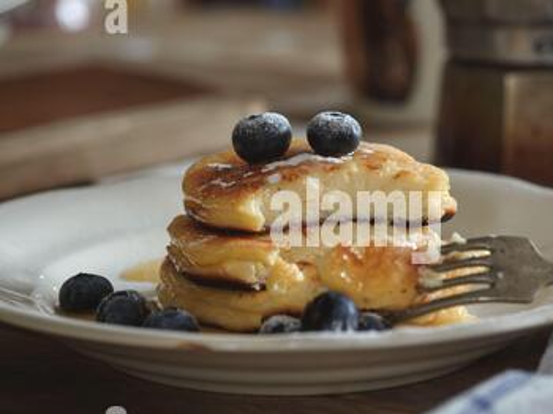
| distance from camera to the fresh blueberry located at 261,136 | 50 cm. |
| length estimate for the stack of pancakes located at 294,274 | 8 cm. |
| the pancake located at 263,301 estimated length | 8 cm. |
| depth reading for the stack of pancakes located at 294,274 | 48 cm. |
| the pancake located at 263,301 distance from lens | 48 cm. |
